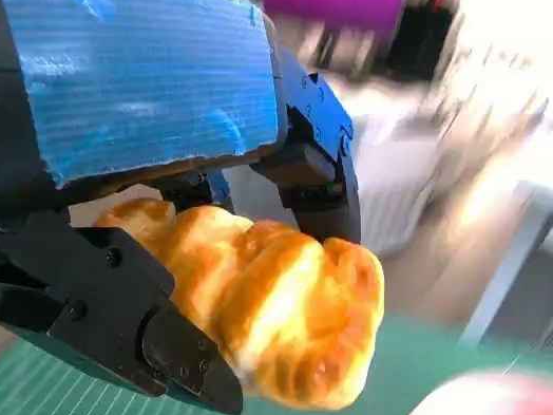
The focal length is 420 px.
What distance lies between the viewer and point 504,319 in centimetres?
104.9

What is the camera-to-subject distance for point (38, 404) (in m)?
0.250

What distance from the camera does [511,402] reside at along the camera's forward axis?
8.20 inches

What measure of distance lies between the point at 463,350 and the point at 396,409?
11.9 cm

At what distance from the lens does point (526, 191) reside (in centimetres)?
85.0

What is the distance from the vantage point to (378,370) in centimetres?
33.9

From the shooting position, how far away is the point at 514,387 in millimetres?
207

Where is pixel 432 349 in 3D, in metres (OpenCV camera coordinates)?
(0.144, 0.131, 0.376)

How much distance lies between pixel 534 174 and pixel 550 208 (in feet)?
0.256

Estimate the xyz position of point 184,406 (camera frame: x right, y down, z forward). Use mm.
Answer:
(-61, 131, 269)

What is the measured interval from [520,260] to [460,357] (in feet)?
2.353

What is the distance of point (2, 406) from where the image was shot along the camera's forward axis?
244 mm

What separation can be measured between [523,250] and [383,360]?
0.777m

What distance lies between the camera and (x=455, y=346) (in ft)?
1.262

